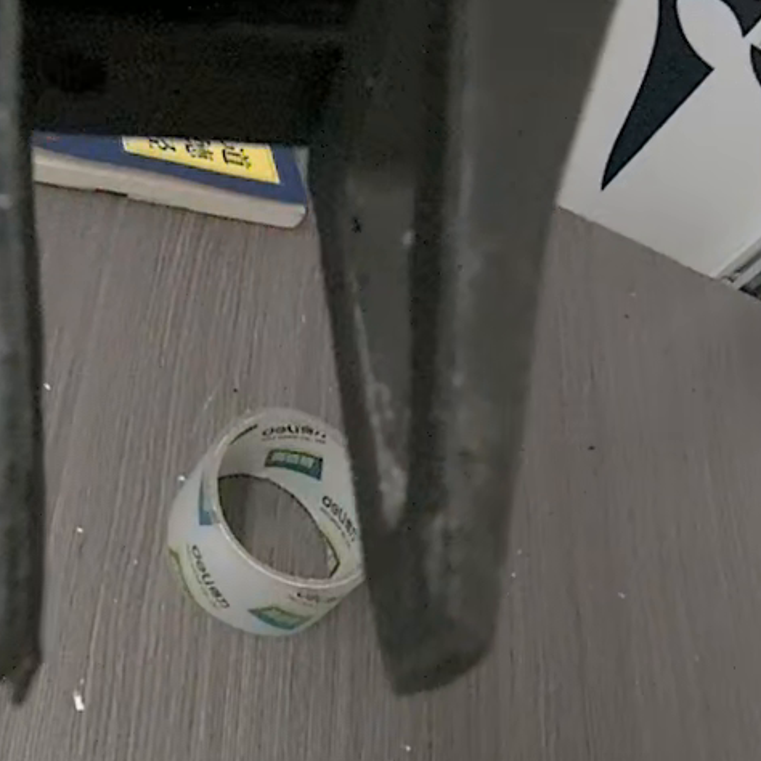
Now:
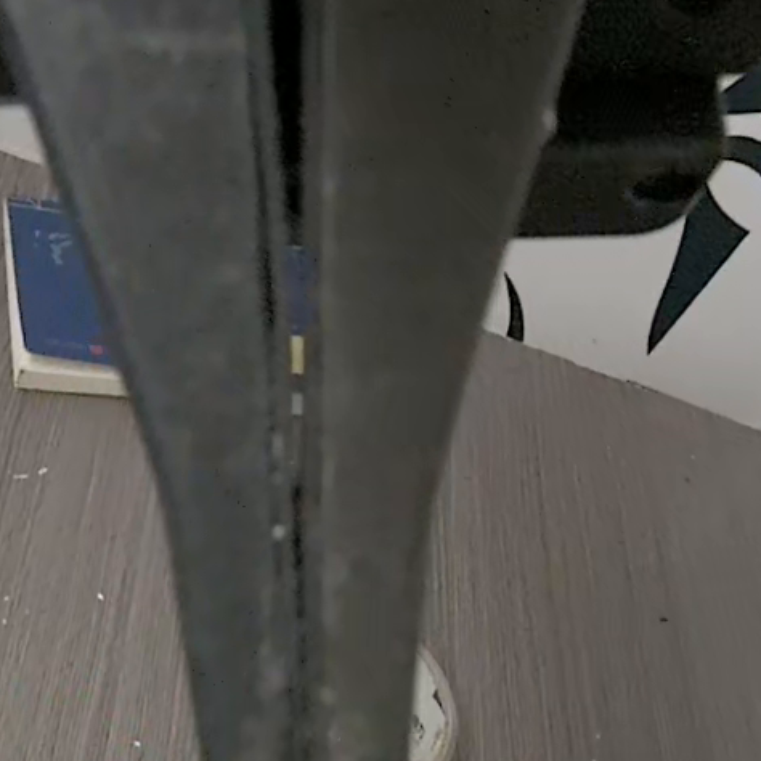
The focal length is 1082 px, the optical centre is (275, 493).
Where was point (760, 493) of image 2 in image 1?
[695, 335]
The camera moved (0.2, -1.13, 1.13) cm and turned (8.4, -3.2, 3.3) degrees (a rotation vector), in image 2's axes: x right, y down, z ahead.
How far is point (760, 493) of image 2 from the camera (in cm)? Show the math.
Match in image 1: (695, 335)
Lens distortion: small, but non-square pixels can throw off triangulation
Estimated depth ≈ 72.0 cm
